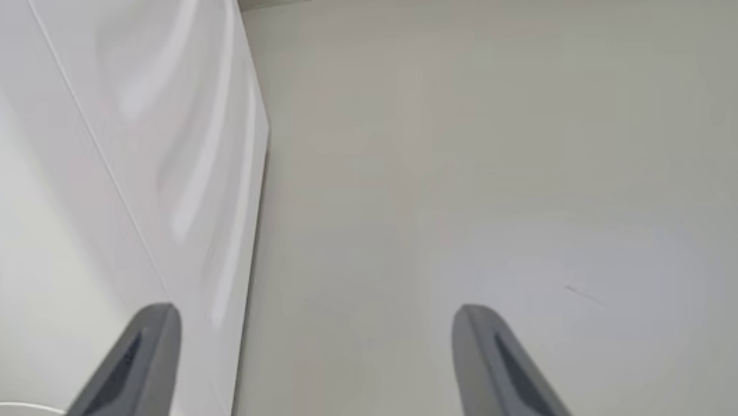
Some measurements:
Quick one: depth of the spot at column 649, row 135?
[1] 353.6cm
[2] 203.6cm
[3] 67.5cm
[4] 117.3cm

[3] 67.5cm

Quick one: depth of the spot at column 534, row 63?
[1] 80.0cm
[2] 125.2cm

[1] 80.0cm

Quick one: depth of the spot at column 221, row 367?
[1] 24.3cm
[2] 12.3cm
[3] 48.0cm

[3] 48.0cm

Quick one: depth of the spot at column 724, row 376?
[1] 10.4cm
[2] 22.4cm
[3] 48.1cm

[3] 48.1cm

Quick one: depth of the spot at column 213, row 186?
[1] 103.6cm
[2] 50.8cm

[2] 50.8cm

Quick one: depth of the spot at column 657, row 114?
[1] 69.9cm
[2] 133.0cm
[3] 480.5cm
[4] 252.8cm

[1] 69.9cm

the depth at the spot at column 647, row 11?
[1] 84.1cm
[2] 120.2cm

[1] 84.1cm

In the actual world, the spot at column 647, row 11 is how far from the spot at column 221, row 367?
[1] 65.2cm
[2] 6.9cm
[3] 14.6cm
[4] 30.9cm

[1] 65.2cm

